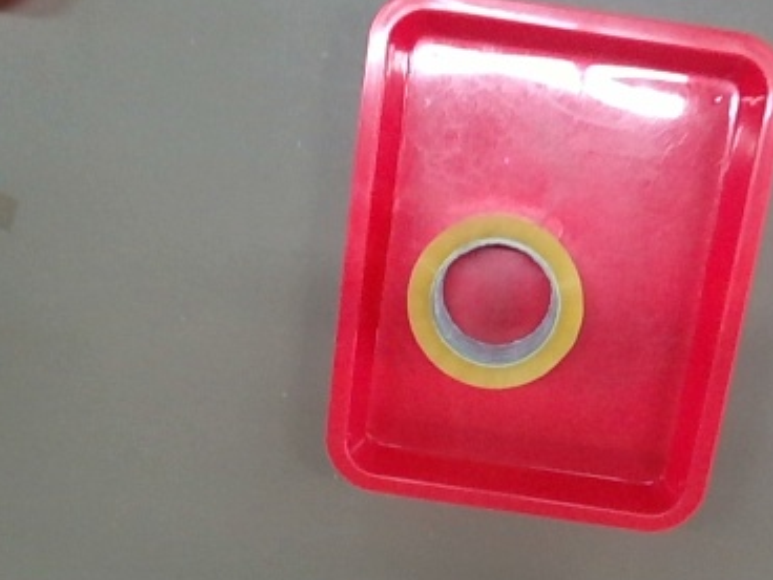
> What does the plain red tray near column 391, row 249 measure across, in metres?
0.264 metres
> What's the camera's distance to the tape near column 494, row 299, in metres?
0.566 metres
